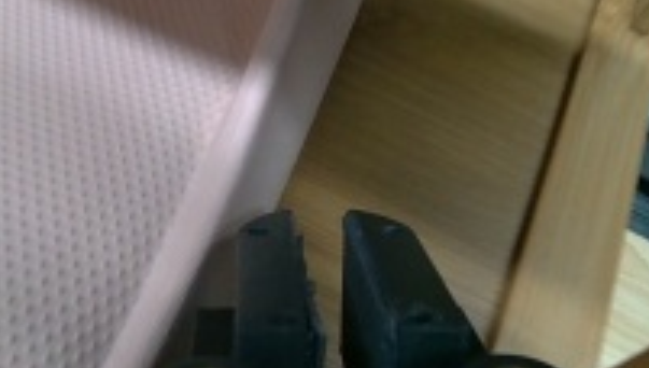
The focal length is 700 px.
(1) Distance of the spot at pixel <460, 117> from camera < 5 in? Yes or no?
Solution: no
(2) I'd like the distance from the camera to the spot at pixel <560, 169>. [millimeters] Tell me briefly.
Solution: The spot at pixel <560, 169> sits 164 mm from the camera.
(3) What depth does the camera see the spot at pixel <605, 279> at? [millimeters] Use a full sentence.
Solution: The estimated depth of the spot at pixel <605, 279> from the camera is 149 mm.
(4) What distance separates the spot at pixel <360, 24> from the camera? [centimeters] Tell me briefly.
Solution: The spot at pixel <360, 24> sits 18 cm from the camera.
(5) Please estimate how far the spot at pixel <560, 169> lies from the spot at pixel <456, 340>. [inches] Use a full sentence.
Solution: Measured in 3D, the distance from the spot at pixel <560, 169> to the spot at pixel <456, 340> is 4 in.
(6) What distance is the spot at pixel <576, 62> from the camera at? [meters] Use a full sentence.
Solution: From the viewpoint of this photo, the spot at pixel <576, 62> is 0.19 m away.
